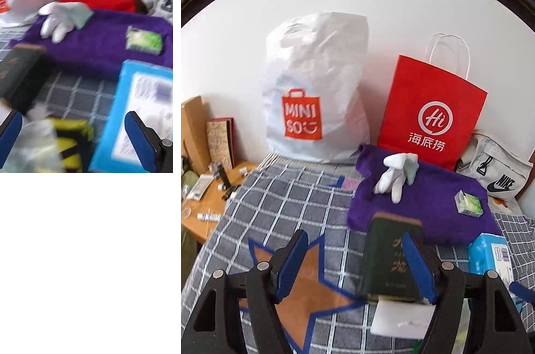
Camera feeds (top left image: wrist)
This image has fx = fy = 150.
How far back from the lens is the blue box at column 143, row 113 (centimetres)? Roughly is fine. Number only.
16
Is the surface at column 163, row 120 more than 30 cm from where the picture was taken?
No
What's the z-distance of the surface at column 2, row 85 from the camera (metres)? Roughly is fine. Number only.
0.20
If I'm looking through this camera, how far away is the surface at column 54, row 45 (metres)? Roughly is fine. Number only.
0.33
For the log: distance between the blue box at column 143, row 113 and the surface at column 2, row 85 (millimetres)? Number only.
201
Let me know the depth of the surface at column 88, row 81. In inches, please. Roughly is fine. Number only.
10
